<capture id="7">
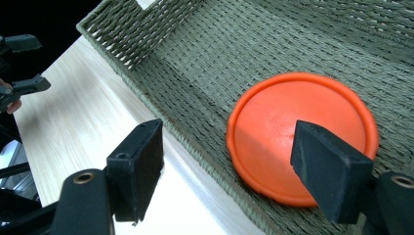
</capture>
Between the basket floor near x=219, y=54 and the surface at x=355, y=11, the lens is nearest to the surface at x=355, y=11.
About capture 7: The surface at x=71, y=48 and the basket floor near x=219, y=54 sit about 15.1 inches from each other.
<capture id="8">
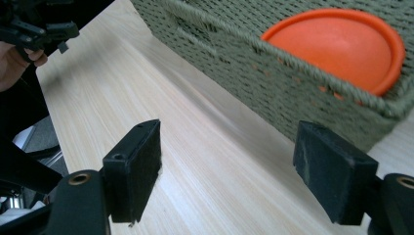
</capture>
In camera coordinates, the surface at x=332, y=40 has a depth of 9.7 inches.
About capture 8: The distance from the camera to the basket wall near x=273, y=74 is 6.1 inches.
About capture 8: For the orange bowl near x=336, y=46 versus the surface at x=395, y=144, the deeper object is the orange bowl near x=336, y=46.
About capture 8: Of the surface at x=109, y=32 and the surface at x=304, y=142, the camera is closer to the surface at x=304, y=142.
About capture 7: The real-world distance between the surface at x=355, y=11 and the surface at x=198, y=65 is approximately 8.4 inches.
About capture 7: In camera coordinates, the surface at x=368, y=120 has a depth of 8.2 inches.
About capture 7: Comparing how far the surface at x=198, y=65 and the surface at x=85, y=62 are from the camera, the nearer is the surface at x=198, y=65.
